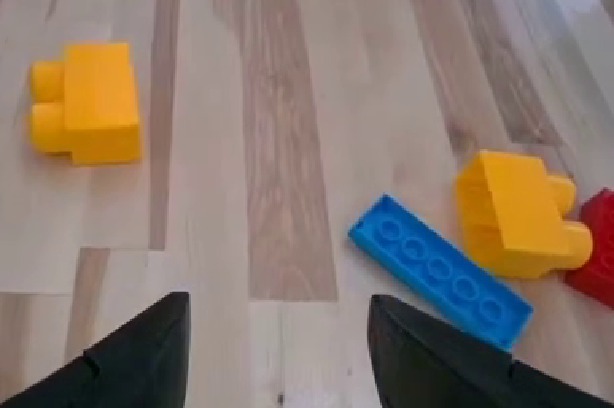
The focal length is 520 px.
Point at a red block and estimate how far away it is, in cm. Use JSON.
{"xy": [611, 278], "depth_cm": 27.2}
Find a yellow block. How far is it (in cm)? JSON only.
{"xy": [524, 245], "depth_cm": 26.3}
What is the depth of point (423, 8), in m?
0.401
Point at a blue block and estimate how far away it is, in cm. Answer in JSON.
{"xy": [481, 305], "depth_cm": 26.3}
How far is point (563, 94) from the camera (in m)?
0.370
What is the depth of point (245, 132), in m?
0.317
